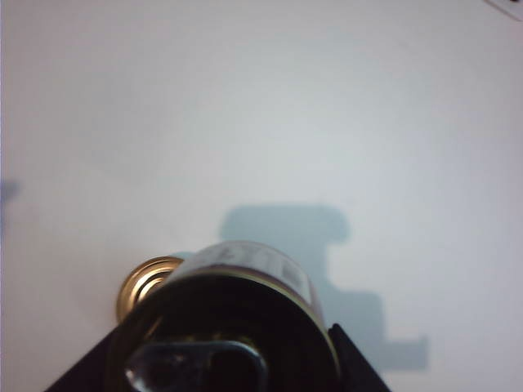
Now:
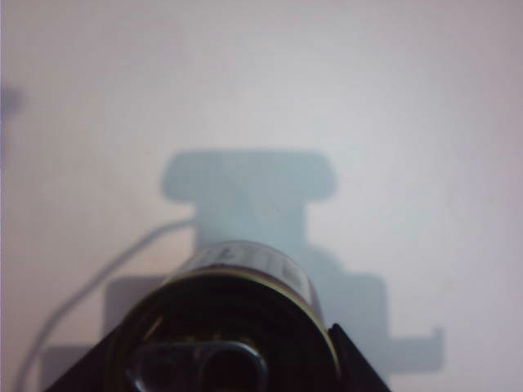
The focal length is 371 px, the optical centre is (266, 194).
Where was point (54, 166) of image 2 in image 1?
[44, 231]
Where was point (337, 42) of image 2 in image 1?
[230, 112]
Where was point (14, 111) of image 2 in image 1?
[14, 199]
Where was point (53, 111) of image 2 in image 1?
[40, 194]
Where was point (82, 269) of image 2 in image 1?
[70, 299]
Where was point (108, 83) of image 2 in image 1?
[76, 169]
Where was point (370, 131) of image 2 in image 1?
[261, 168]
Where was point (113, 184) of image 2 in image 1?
[86, 236]
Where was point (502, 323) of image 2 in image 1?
[376, 288]
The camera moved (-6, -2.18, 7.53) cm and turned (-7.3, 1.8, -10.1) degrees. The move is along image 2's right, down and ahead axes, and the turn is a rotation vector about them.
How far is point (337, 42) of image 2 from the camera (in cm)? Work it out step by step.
Same point in image 1: (230, 112)
Lens distortion: small
With the camera's turn undone = (230, 112) rotated by (7.3, -1.8, 10.1) degrees = (236, 54)
Disparity in x = 236 − 337 = -101 px
Pixels from centre = 236 − 266 = -30 px
Depth = (focal length × move right − pixels from centre × move ahead) ÷ disparity = (371 × (-6) − (-30) × 7.53) ÷ (-101) = (-2226 − (-225.9)) ÷ (-101) = -2000.1 ÷ (-101) = 19.8 cm
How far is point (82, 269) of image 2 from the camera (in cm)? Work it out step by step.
Same point in image 1: (70, 299)
Lens distortion: small
With the camera's turn undone = (70, 299) rotated by (7.3, -1.8, 10.1) degrees = (48, 215)
Disparity in y = 215 − 269 = -54 px
Pixels from centre = 215 − 194 = 21 px
Depth = (focal length × move down − pixels from centre × move ahead) ÷ disparity = (371 × (-2.18) − 21 × 7.53) ÷ (-54) = (-808.78 − 158.13) ÷ (-54) = -966.91 ÷ (-54) = 17.9 cm
